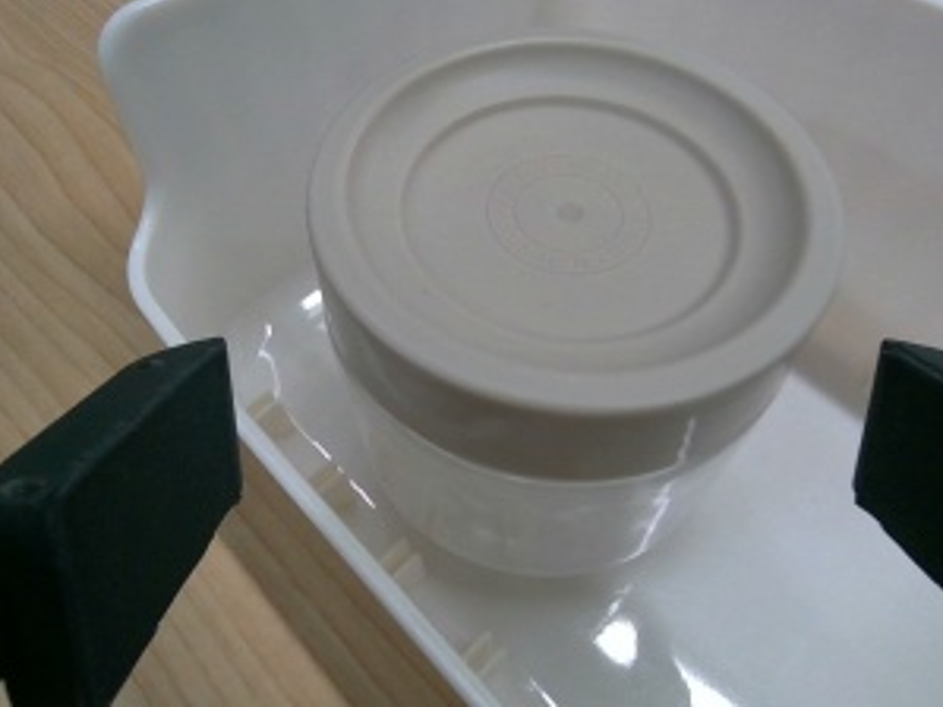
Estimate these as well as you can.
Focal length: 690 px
Question: Quick check: width of the round lid? Report lengths in millimeters. Roughly is fine.
Answer: Roughly 75 millimetres

